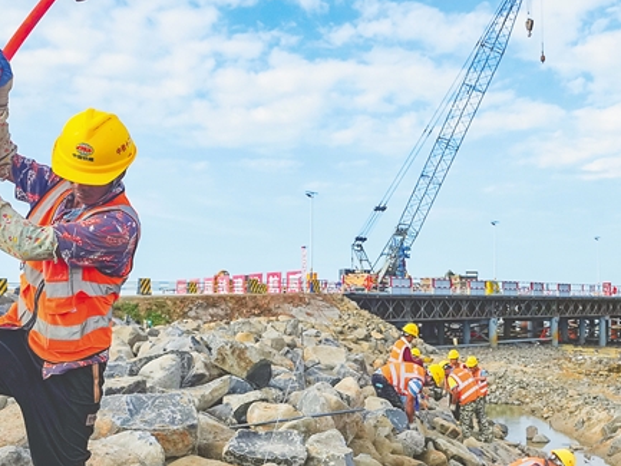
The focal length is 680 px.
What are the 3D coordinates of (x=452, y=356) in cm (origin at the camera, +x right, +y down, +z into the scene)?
(282, 245, 1329)

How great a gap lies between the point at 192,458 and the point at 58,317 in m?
1.74

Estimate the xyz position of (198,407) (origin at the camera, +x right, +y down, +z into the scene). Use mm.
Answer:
(-868, 1365, 5265)

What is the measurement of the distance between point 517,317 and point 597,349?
4.93 meters

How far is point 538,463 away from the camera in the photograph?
224 inches

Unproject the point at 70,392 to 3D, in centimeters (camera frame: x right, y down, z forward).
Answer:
(-98, 66, 281)

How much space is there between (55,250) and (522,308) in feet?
143

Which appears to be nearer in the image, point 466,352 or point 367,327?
point 367,327

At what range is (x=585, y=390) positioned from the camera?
2062 cm

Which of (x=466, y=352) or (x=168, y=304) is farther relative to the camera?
(x=466, y=352)

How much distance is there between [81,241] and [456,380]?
10983mm

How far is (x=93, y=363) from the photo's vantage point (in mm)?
2829

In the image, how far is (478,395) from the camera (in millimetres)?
12392

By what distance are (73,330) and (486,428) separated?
1100 cm

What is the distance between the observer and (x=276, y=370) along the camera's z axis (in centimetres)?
707

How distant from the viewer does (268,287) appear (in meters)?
31.6

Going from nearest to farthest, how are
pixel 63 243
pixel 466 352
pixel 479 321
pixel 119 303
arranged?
1. pixel 63 243
2. pixel 119 303
3. pixel 466 352
4. pixel 479 321

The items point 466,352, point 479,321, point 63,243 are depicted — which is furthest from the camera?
point 479,321

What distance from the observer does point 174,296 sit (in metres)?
27.0

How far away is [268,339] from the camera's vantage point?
10365mm

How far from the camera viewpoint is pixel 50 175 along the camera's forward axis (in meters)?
3.04

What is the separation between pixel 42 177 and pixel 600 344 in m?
48.7
